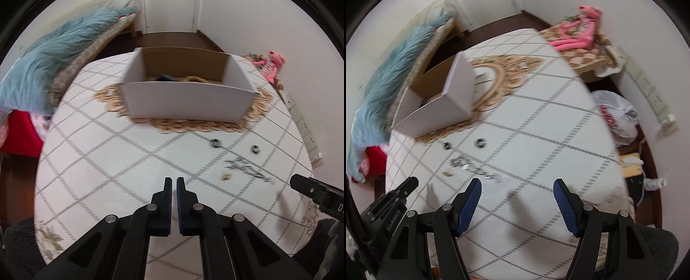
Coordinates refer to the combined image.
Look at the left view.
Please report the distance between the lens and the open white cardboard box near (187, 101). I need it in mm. around 162 mm
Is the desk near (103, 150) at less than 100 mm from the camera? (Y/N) N
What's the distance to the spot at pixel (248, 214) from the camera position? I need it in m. around 0.136 m
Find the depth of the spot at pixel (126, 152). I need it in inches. around 6.8 in
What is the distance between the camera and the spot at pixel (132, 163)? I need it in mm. around 166 mm
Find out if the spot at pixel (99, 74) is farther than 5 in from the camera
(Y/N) Y
